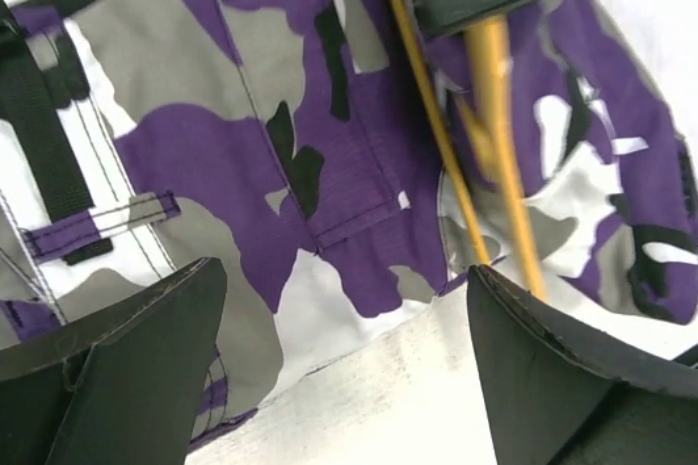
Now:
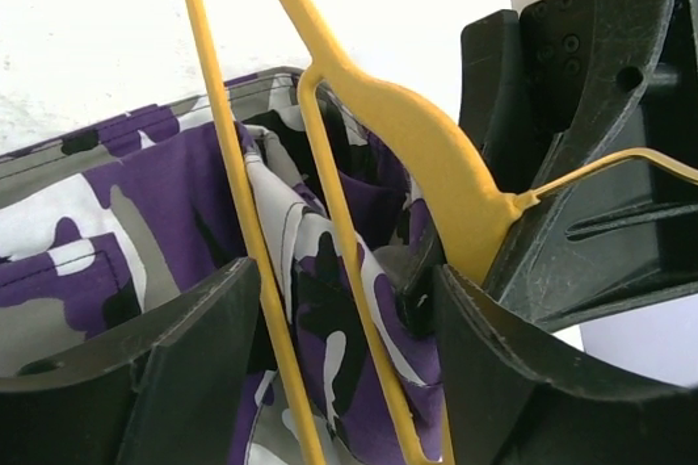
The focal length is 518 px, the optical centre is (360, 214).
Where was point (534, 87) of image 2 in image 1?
out of view
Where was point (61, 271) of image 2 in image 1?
out of view
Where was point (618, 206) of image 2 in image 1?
out of view
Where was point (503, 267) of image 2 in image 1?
moved
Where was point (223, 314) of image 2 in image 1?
on the gripper
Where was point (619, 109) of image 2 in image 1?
out of view
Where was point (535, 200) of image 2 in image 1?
out of view
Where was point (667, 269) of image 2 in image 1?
moved
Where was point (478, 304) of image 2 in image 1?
on the gripper
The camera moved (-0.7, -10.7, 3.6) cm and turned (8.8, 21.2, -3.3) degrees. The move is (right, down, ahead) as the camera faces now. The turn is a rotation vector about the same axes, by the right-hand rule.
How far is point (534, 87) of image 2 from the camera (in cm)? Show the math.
In image 1: out of view, so can't triangulate
Depth ≈ 18.8 cm
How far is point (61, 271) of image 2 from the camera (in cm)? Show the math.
In image 1: out of view, so can't triangulate
Depth ≈ 21.9 cm
